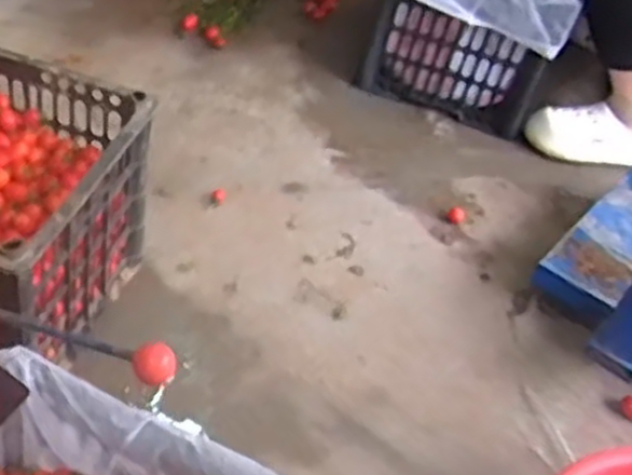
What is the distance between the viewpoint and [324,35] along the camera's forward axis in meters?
1.64

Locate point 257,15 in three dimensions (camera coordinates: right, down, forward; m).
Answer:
(-0.136, -0.500, 1.811)

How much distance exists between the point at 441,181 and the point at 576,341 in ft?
1.13

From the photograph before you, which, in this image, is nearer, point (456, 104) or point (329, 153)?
point (329, 153)

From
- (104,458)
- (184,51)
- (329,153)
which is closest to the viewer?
(104,458)

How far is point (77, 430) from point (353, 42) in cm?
108.9

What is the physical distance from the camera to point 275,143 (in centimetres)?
140.1

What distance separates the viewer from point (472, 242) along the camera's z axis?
4.370 feet

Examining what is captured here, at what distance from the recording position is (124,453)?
662mm

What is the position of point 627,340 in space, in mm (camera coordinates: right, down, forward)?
(381, 128, 1096)

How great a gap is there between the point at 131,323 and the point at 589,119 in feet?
3.08

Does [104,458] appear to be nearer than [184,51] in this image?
Yes

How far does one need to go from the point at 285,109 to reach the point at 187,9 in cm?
33.7

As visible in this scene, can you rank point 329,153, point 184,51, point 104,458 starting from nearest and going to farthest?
point 104,458
point 329,153
point 184,51

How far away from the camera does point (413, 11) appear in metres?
1.50

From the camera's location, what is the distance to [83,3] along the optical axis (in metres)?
1.61

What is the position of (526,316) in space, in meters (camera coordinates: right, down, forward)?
(0.301, 0.116, 1.257)

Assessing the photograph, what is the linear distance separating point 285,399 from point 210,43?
2.646 feet

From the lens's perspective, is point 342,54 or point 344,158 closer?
point 344,158

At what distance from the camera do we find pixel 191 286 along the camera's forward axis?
1.15 meters

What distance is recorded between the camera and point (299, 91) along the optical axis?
1.56m

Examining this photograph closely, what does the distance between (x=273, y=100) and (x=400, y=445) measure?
0.71 metres

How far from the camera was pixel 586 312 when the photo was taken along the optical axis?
3.981 feet
